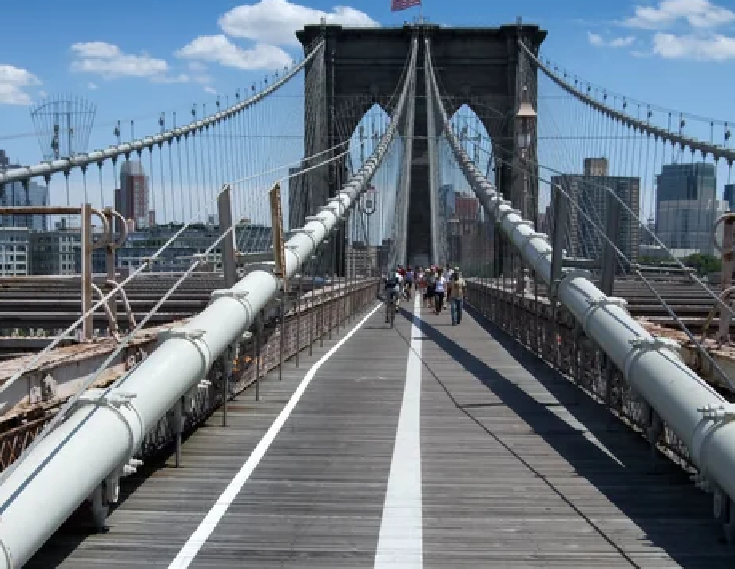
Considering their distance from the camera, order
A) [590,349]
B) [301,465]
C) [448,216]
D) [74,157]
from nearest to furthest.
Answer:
[301,465] < [590,349] < [74,157] < [448,216]

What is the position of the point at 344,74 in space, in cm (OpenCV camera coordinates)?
(-125, -1138, 6009)

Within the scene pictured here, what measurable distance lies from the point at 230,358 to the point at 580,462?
331 cm

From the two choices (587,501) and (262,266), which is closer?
(587,501)

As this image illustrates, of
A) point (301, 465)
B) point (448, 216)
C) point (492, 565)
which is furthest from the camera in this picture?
point (448, 216)

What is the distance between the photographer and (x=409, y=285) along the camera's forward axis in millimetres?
40964

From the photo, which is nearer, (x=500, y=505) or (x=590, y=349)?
(x=500, y=505)

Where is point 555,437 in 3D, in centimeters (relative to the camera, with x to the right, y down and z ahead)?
(155, 126, 909)

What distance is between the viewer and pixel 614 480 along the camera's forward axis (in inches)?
290

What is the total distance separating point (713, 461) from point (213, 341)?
387 cm

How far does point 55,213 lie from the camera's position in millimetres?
9814

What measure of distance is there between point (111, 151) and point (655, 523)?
660 inches

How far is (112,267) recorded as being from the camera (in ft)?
30.0

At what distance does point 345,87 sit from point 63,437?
5594 cm

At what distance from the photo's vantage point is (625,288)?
3072cm

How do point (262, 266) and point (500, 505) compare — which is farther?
point (262, 266)

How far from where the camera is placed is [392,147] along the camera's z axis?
4309 centimetres

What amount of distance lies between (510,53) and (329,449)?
52.1m

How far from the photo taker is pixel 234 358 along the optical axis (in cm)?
986

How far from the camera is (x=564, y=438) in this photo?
9015mm

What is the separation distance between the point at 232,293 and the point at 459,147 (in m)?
25.6

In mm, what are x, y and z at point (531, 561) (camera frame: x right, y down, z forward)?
(818, 1385, 5491)

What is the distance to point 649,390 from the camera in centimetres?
713
